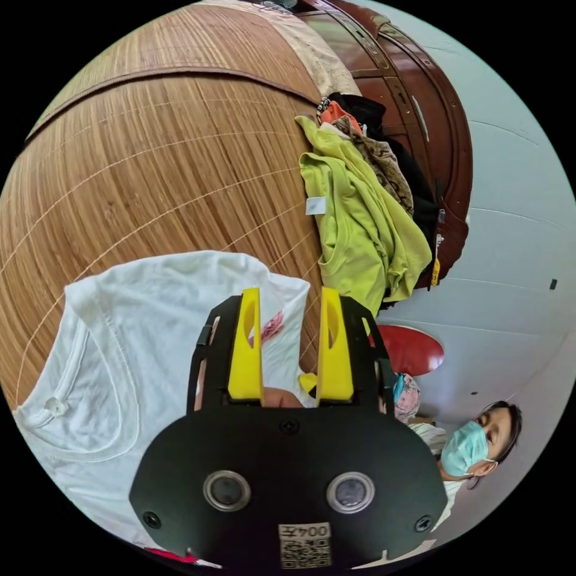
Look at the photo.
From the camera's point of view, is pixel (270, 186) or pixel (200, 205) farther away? pixel (270, 186)
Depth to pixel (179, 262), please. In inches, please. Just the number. 6.9
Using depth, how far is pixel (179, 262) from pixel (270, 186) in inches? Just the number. 8.3
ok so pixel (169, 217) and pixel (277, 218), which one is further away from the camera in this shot pixel (277, 218)
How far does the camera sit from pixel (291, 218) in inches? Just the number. 13.0
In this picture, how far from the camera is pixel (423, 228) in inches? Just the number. 22.7
